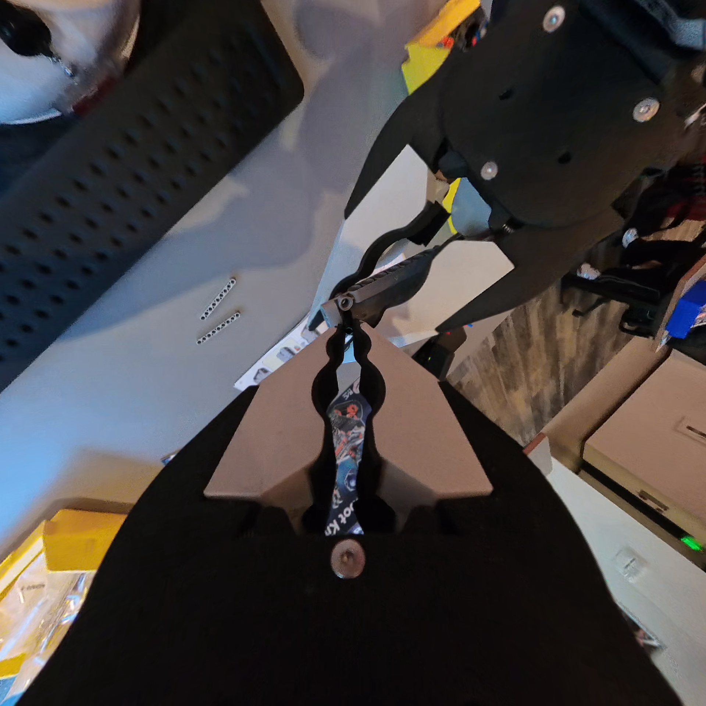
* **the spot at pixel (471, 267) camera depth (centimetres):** 12
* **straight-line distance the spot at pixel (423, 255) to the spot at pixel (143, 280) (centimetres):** 35
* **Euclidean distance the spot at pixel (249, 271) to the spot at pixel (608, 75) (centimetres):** 39
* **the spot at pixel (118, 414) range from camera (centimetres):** 42
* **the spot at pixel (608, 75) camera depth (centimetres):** 9
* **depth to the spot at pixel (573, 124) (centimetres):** 10
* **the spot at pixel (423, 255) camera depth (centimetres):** 16
